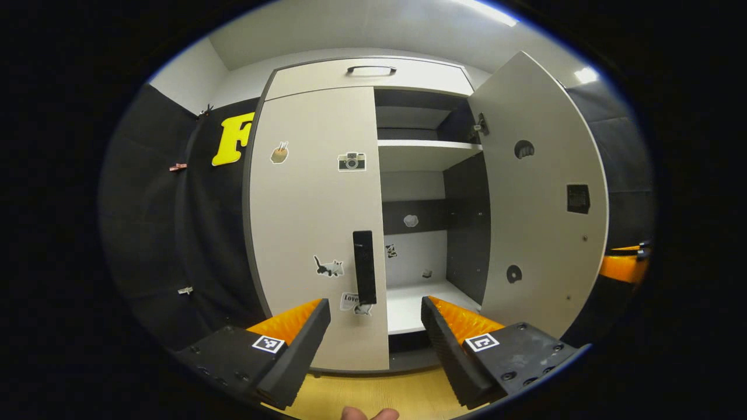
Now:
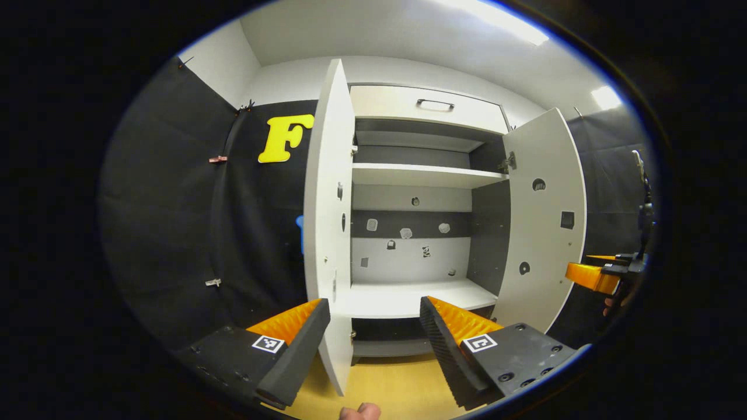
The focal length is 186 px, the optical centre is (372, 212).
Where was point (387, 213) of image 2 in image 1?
hidden
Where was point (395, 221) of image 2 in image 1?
hidden
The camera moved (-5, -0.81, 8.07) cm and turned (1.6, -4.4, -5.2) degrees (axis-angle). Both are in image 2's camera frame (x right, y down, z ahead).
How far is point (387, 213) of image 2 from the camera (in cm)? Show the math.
Match in image 1: hidden, so can't triangulate
Depth by eye ≈ 31.8 cm
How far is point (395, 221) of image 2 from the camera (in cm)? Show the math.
Match in image 1: hidden, so can't triangulate
Depth by eye ≈ 31.8 cm
